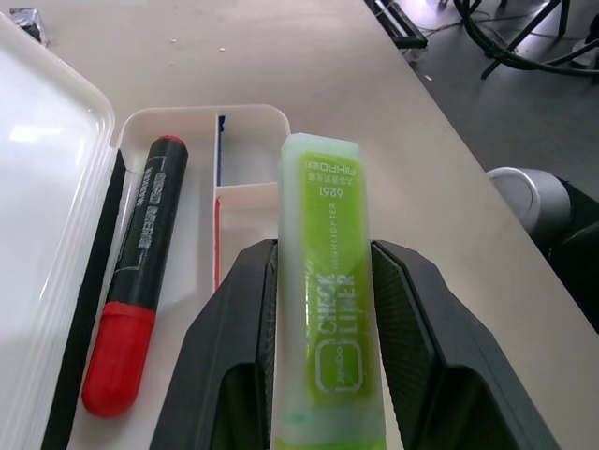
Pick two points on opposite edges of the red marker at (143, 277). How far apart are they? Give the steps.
Actual span ~ 1.7 cm
Endpoints: (115, 271), (161, 282)
Apparent span = sqrt((161 - 115)**2 + (282 - 271)**2) = 47 px
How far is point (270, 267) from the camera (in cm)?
8.4
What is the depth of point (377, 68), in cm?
26.4
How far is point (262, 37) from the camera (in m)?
0.28
